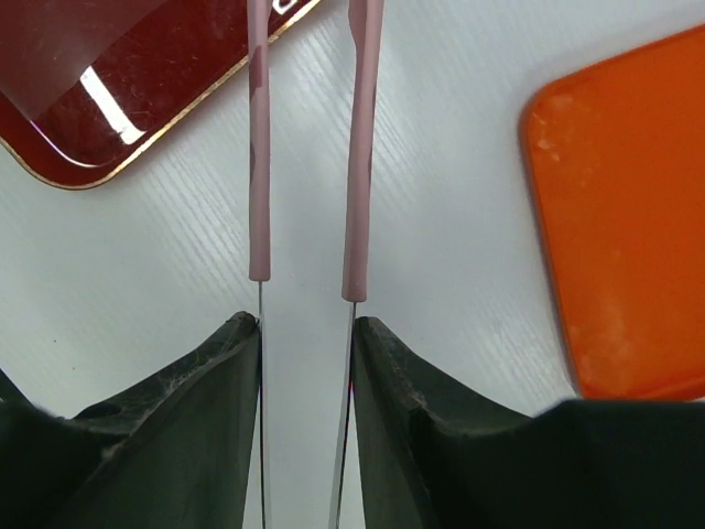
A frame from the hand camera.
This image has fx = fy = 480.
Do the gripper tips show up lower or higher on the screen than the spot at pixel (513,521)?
Higher
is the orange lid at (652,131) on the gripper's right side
Yes
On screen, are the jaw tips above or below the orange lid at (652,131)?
Below
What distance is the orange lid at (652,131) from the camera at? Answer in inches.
9.0
